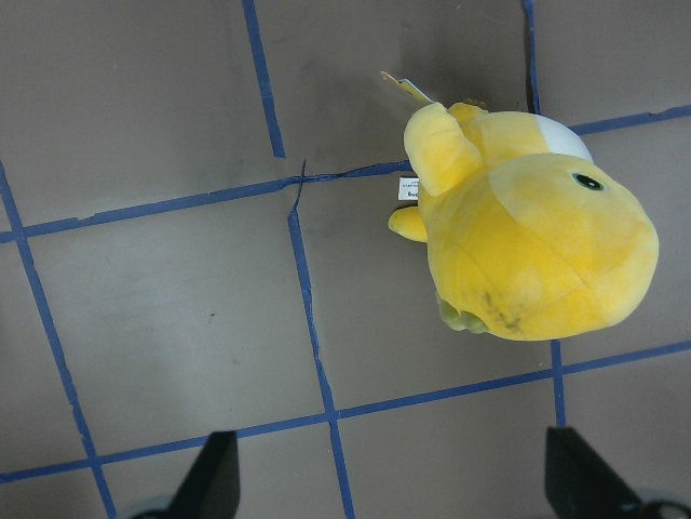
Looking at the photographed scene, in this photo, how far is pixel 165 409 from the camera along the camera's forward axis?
49.0 cm

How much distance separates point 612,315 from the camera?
0.264m

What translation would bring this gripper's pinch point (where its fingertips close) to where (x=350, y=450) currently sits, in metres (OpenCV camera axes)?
(-0.009, 0.135, 0.352)

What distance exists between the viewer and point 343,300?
1.572 ft

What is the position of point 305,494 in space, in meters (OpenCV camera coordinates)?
(-0.043, 0.242, 0.519)

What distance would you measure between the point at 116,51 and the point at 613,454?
0.624 m

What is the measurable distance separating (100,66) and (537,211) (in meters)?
0.373

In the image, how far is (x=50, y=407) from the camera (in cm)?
48.2

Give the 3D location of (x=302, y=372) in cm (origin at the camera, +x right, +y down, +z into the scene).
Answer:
(-4.3, 10.9, 49.2)

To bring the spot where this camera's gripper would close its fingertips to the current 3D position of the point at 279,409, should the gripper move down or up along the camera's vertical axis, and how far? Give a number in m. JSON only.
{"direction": "down", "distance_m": 0.089}

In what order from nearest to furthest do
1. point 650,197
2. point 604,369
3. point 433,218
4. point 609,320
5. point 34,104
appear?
point 609,320 < point 433,218 < point 34,104 < point 650,197 < point 604,369

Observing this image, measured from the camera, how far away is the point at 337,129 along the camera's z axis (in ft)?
1.462

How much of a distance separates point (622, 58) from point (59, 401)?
0.614 m

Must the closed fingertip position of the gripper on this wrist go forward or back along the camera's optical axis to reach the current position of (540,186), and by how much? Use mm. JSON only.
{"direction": "forward", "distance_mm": 108}

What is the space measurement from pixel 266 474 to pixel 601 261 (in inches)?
15.66

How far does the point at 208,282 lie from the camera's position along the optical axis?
467 millimetres

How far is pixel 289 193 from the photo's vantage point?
45.5 cm

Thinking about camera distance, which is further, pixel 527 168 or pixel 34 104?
pixel 34 104

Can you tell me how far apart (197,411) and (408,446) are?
0.216 m

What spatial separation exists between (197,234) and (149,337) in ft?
0.363

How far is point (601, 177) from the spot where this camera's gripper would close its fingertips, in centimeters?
20.5

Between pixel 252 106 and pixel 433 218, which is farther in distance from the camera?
pixel 252 106

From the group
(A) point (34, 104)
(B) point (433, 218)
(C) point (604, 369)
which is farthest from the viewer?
(C) point (604, 369)

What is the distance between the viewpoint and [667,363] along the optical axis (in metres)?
0.515

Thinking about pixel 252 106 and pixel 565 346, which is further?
pixel 565 346

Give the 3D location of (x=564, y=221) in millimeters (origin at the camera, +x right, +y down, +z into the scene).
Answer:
(112, -21, 259)

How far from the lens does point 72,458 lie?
49.4 cm
